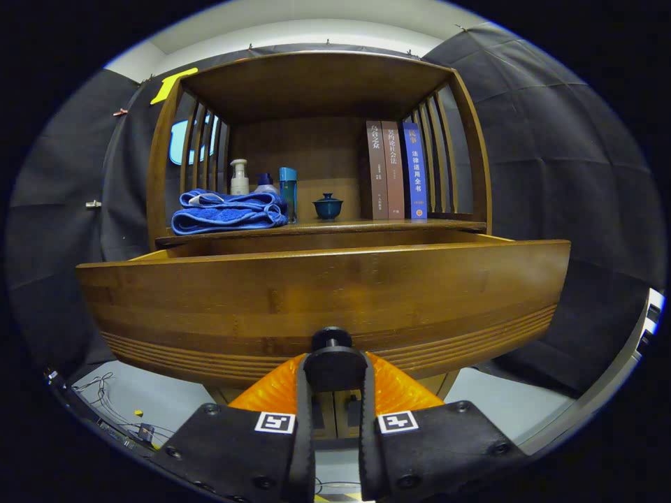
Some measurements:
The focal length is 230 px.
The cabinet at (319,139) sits 59.4 centimetres from the camera.
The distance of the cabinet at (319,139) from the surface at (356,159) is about 13.0 centimetres.
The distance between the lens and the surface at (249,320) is 13.0 centimetres.
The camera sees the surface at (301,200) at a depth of 62.3 centimetres.
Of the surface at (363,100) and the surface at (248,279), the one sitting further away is the surface at (363,100).
